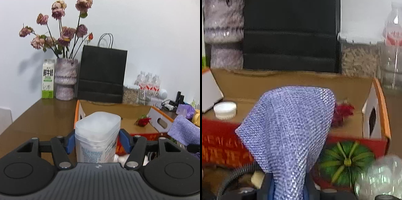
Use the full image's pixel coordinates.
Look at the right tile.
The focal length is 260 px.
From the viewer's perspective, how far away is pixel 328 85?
0.458m

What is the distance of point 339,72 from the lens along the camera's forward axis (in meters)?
0.664

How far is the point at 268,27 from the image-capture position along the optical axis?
660mm

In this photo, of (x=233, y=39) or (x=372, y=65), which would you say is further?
(x=233, y=39)

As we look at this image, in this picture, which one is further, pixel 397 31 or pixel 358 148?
pixel 397 31

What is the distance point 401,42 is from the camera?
0.633 metres

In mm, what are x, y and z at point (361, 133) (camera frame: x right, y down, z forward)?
(95, 51, 395)

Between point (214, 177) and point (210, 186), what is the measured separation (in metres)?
0.014

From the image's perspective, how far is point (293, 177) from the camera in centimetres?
11.3

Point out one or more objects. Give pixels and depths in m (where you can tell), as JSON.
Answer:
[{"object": "flower vase", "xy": [222, 28], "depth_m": 0.677}, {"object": "green striped ball", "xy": [344, 161], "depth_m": 0.246}, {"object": "box", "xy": [287, 79], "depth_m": 0.472}, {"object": "black paper bag", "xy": [291, 14], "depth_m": 0.635}, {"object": "crumpled clear bag", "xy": [389, 180]}, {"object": "white lid", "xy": [224, 110], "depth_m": 0.431}]

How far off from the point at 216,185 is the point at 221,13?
53.7 centimetres

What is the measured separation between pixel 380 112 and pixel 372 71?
344 millimetres

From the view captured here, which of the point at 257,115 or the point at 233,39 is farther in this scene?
the point at 233,39

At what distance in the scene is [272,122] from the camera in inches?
5.79

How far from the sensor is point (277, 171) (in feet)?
0.389

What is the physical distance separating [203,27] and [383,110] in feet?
2.041

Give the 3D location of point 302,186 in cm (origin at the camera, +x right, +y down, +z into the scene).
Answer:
(0.1, 3.9, 11.1)

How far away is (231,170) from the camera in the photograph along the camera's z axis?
28.9 cm
